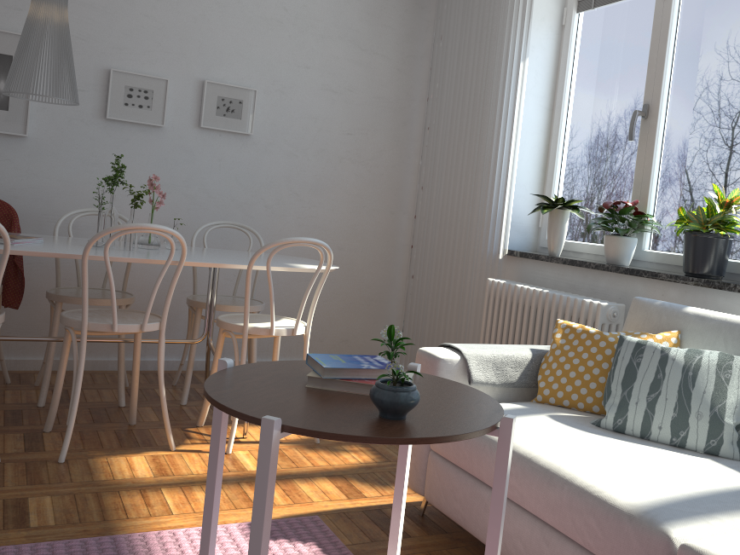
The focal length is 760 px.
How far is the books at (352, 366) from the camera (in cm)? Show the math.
Edges: (307, 364), (387, 367)
Actual size ≈ 17.6 cm
Size in the image = √((387 - 307)² + (367 - 364)²) = 80 px
Distance from the camera = focal length × actual size / size in the image = 760 × 17.6 / 80 = 167.2 cm
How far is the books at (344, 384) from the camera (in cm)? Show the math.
Edges: (307, 379), (371, 387)
Actual size ≈ 14.1 cm
Size in the image = √((371 - 307)² + (387 - 379)²) = 64 px
Distance from the camera = focal length × actual size / size in the image = 760 × 14.1 / 64 = 167.4 cm
